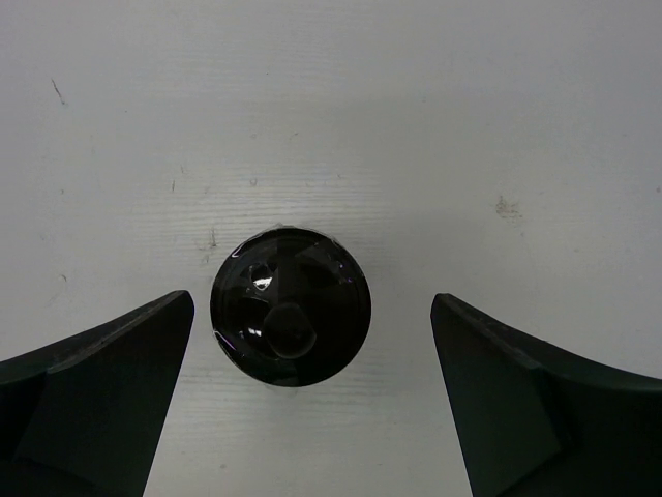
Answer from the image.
Less than 20 cm from the camera: is that where the point at (606, 232) is?
Answer: no
Is the lid located at (291, 308) at less than 20 cm from the camera?
Answer: yes
What is the depth value of the point at (96, 393)? In cm, please.
Answer: 8.7
40 cm: is the point at (552, 340) farther than that from the camera?
Answer: no
Between the point at (552, 340) and the lid located at (291, 308), what's the distance? In cm, please.
Answer: 22.0
